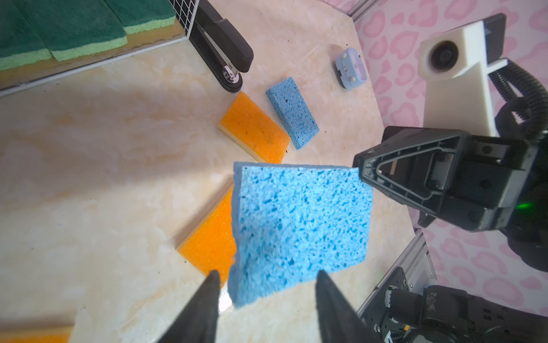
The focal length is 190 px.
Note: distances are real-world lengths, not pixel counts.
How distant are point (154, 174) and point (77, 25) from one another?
0.154m

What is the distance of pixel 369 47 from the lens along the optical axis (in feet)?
2.186

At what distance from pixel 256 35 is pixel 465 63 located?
0.337m

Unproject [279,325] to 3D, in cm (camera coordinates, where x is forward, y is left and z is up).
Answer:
(28.9, -2.0, -21.8)

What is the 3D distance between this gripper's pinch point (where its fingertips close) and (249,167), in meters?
0.055

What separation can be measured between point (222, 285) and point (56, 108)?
25.3cm

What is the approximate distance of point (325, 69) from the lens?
1.617ft

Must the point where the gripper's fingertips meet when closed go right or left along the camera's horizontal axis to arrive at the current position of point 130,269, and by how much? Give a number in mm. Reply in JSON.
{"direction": "left", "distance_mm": 145}

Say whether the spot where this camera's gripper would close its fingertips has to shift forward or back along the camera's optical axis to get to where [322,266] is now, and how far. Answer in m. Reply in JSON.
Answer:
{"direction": "forward", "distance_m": 0.042}

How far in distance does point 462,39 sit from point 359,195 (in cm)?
12.7

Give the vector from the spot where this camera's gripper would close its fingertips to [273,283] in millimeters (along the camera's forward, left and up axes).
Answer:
(22, -5, -13)

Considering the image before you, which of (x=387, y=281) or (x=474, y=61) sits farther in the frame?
(x=387, y=281)

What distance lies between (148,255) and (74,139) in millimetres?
136

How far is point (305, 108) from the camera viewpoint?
1.308ft

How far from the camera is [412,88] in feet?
1.968

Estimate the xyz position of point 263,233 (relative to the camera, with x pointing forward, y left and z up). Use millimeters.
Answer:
(113, 2, -34)

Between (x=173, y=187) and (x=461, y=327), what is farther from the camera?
(x=461, y=327)

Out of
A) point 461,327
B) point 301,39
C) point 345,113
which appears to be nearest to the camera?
point 461,327

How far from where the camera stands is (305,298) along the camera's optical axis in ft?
1.069

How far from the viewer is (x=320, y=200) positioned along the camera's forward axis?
0.132 m

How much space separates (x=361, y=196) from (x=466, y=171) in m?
0.087

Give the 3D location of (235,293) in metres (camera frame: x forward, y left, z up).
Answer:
(0.107, 0.018, -0.064)

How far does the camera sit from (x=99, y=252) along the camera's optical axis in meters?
0.193

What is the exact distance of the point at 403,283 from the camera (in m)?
0.500

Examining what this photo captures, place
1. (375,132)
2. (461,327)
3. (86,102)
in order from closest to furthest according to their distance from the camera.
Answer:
1. (86,102)
2. (461,327)
3. (375,132)

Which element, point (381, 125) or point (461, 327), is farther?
point (381, 125)

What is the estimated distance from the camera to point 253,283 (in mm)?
109
